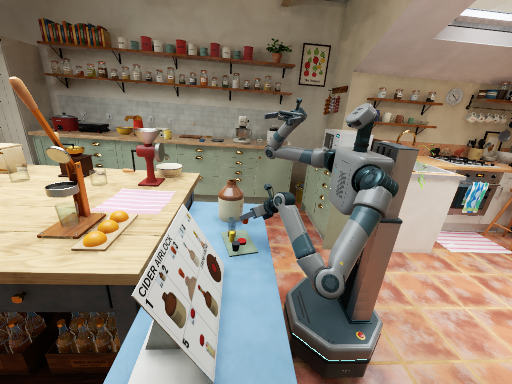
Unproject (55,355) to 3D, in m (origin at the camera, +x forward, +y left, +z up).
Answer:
(1.018, 0.890, -0.726)

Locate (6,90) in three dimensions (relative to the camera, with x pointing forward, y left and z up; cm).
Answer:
(274.9, 299.0, 121.7)

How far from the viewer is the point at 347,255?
791 millimetres

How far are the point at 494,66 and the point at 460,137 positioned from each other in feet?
2.96

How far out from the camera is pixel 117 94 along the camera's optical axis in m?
3.33

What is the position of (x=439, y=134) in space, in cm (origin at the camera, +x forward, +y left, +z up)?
(319.0, -255.2, 80.0)

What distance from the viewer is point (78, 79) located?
127.24 inches

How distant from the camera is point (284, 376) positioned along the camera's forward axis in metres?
0.56

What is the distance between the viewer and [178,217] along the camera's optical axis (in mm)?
732

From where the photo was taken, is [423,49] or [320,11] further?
[320,11]

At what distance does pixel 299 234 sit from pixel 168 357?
0.53 m

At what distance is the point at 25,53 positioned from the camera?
2.89 m

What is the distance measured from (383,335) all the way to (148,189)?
5.963ft

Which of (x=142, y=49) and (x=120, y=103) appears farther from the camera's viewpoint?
(x=120, y=103)

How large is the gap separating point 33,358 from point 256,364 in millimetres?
1189

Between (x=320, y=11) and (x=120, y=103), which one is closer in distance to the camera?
(x=320, y=11)

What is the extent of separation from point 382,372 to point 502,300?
1511 mm

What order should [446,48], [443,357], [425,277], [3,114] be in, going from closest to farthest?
[443,357], [425,277], [446,48], [3,114]

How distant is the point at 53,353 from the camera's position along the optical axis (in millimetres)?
1021

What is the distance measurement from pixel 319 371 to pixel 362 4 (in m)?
3.61

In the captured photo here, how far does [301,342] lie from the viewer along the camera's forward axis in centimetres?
131.0

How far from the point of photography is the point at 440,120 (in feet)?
10.24

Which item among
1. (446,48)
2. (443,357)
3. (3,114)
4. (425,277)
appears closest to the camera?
(443,357)
